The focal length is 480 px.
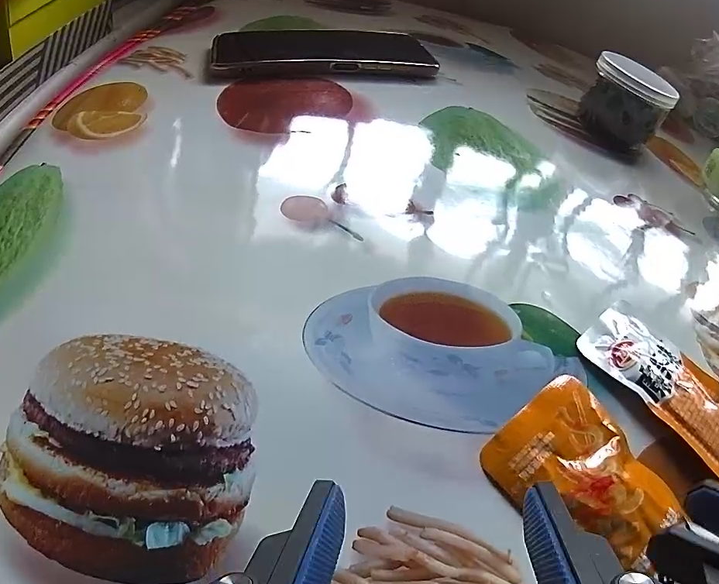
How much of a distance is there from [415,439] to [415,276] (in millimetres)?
71

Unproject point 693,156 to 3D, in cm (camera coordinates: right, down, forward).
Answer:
(30.6, -14.5, 36.1)

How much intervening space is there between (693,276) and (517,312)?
0.138 meters

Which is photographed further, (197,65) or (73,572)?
(197,65)

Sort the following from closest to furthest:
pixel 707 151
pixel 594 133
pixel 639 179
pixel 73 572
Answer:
pixel 73 572
pixel 639 179
pixel 594 133
pixel 707 151

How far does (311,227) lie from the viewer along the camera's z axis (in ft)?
0.671

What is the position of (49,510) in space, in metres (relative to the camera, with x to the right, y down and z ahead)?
(-0.101, 0.062, 0.116)

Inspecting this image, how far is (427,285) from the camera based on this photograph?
0.629 feet

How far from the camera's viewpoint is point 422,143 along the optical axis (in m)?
0.262

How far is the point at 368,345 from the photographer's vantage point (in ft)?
0.556

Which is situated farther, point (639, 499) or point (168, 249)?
point (168, 249)

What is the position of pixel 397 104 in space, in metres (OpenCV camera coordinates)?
(0.021, -0.121, 0.290)

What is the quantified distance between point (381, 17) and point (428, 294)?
14.15 inches

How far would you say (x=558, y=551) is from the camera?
0.078 meters

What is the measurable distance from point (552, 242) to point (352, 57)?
193mm

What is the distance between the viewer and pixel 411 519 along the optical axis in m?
0.131

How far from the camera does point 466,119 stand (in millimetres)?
291

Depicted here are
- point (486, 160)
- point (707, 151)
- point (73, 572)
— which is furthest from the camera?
point (707, 151)

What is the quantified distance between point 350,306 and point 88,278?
109mm

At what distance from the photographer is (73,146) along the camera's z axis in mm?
229

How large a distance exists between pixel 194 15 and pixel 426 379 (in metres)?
0.411

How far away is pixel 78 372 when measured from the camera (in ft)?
0.483

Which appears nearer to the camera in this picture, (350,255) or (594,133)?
(350,255)
